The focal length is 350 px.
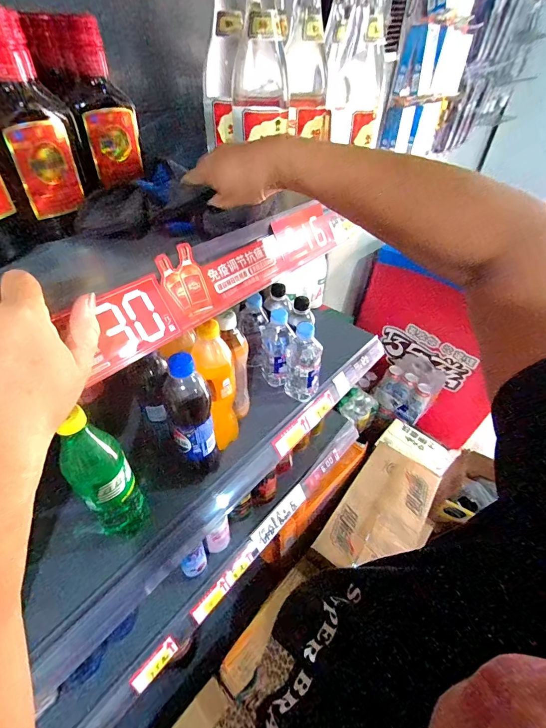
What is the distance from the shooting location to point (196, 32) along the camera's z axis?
50.6cm

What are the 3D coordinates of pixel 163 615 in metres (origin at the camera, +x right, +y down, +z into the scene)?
(-0.222, 0.513, 0.718)

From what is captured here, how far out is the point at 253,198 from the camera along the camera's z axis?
1.061 feet

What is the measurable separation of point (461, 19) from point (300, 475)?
154.4 centimetres

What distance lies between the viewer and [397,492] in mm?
1112

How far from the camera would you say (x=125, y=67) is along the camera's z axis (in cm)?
52.6

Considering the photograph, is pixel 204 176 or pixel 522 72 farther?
pixel 522 72

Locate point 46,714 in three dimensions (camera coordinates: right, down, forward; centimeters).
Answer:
(-37.4, 57.9, 58.2)

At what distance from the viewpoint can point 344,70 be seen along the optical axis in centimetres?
46.2

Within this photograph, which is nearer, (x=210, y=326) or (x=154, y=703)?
(x=210, y=326)

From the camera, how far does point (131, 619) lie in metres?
0.688

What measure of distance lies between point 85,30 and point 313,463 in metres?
0.922

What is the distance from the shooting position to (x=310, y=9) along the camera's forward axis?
1.420 ft

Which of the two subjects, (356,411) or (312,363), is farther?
(356,411)

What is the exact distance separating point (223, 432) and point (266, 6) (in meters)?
0.552

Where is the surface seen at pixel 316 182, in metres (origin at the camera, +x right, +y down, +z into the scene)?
(0.037, -0.155, 0.301)

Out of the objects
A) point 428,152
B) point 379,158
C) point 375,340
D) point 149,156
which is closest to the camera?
point 379,158

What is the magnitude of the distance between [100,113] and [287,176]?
0.211 m

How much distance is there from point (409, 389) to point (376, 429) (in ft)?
0.703

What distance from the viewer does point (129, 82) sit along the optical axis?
1.769ft

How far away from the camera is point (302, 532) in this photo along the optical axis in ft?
3.446

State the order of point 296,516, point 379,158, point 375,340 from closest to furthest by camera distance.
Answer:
point 379,158
point 375,340
point 296,516

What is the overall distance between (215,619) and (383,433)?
34.26 inches
